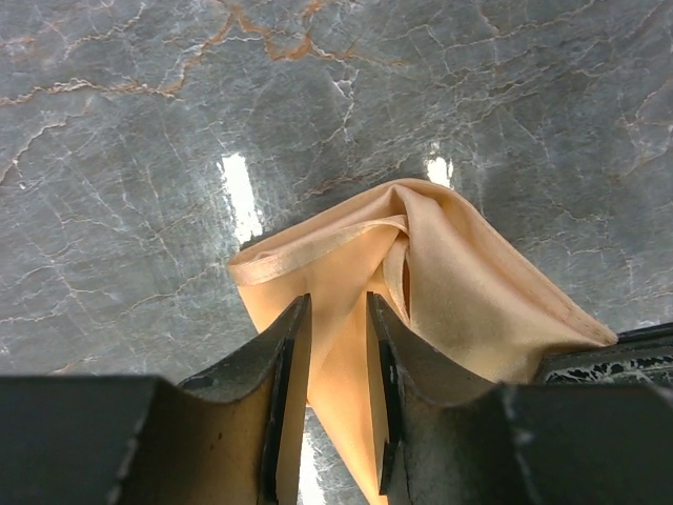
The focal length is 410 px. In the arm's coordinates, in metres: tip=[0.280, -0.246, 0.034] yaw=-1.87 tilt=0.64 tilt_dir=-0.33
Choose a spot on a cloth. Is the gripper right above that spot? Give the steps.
Cloth: at (410, 242)
Where the gripper would land: (337, 298)
Offset right in the picture ≈ 0.026 m
Offset up in the picture ≈ 0.023 m
Picture right, in the arm's axes = (cos(yaw), sin(yaw)) = (cos(-1.87), sin(-1.87)) = (-0.295, -0.956)
Picture up, in the arm's axes = (-sin(yaw), cos(yaw)) = (0.956, -0.295)
Move = offset right × picture right + offset up × picture up = 0.026 × (-0.295, -0.956) + 0.023 × (0.956, -0.295) = (0.014, -0.032) m
Goal = tip + move = (0.280, -0.246) + (0.014, -0.032) = (0.294, -0.278) m
Distance to move = √(0.014² + (-0.032)²) = 0.035 m
Lined up (within 0.02 m)? 0.035 ≥ 0.02, so no
